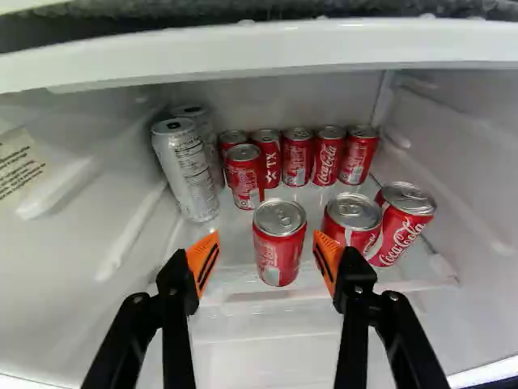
[request] If the red can @ <279, 226> and the silver can @ <176, 142> were swept leftward together in the camera's view, which of the silver can @ <176, 142> or the red can @ <279, 226> would be at the back, liable to be bumped from behind? Answer in JSON.
[reply] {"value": "the red can"}
[request] Is the horizontal gap from the silver can @ <176, 142> to the right edge bigger than half the image width? Answer in JSON.
[reply] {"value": "yes"}
[request] Once the picture is rotated 180 degrees, which would have the larger top-origin y pixel value, the silver can @ <176, 142> or the red can @ <279, 226>? Answer in JSON.
[reply] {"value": "the silver can"}
